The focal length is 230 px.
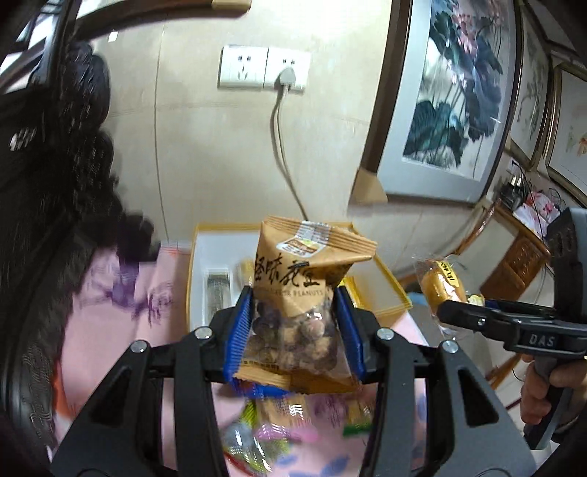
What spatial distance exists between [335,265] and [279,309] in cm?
3.3

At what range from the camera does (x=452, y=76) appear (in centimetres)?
38.6

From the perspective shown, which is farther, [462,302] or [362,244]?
[462,302]

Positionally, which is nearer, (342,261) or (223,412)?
(342,261)

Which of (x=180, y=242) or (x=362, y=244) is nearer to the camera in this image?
(x=362, y=244)

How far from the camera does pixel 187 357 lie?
6.1 cm

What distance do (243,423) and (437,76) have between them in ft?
2.621

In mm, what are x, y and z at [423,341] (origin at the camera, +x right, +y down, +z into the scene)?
(275, 226, 378)

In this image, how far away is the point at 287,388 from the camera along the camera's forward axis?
0.302ft

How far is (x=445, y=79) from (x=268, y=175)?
55.5cm

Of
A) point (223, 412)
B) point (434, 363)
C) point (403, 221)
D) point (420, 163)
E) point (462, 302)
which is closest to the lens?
point (434, 363)

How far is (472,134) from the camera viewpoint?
52.1 centimetres

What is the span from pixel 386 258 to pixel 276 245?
0.782m

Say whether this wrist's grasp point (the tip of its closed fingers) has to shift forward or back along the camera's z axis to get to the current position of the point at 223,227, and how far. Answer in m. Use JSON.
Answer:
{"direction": "forward", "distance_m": 0.278}

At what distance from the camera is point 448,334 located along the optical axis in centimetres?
14.0

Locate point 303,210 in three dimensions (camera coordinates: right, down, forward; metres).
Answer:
(0.026, -0.059, 0.575)

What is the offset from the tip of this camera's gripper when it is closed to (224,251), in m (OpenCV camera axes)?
(-0.137, 0.002, 0.308)

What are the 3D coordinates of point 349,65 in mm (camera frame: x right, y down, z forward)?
(122, -362, 376)

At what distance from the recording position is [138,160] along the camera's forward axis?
383 millimetres

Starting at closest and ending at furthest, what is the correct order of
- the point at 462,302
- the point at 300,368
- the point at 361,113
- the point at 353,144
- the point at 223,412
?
the point at 300,368 < the point at 462,302 < the point at 223,412 < the point at 361,113 < the point at 353,144

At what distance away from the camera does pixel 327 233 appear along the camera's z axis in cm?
11.3

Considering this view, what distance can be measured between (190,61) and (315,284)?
45.0 cm

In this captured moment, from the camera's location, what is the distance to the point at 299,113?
42.5cm

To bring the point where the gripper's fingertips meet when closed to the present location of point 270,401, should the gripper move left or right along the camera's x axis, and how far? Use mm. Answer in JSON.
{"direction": "left", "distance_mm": 29}

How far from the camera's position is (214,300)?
0.386m

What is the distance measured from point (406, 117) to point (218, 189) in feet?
1.559

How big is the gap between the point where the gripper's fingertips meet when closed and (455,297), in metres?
0.133
